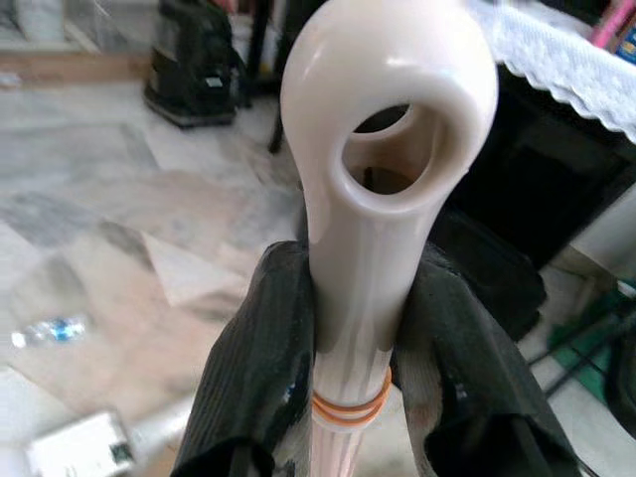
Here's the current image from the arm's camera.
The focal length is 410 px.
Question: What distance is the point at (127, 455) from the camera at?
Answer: 71.2 centimetres

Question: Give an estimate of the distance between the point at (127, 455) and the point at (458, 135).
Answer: 84.8 centimetres

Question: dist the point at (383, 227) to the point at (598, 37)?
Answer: 116.1 centimetres

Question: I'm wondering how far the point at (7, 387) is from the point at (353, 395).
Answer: 90.2 centimetres

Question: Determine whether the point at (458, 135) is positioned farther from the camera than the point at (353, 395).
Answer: no

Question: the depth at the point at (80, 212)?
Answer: 102.4 centimetres

